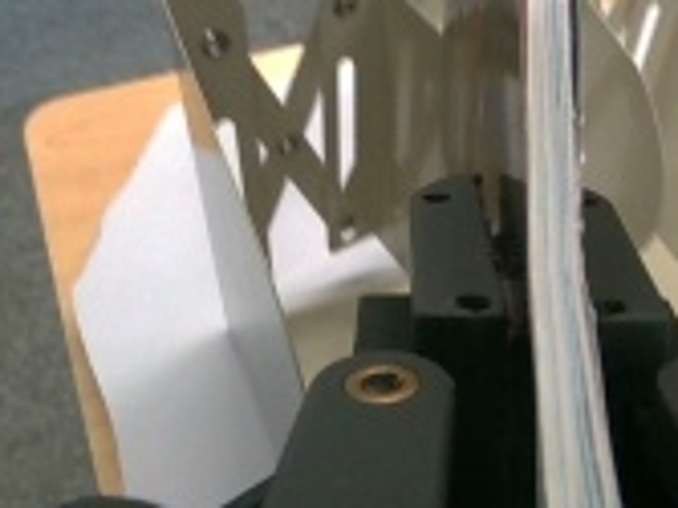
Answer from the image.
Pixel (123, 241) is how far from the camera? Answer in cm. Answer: 42.5
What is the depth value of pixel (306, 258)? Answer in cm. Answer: 38.6
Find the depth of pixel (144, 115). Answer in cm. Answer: 49.9
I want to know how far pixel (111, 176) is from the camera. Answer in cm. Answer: 46.9
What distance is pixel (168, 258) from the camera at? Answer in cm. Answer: 41.9
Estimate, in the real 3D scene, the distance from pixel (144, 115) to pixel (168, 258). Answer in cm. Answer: 11.5
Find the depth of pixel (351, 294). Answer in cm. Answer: 37.9
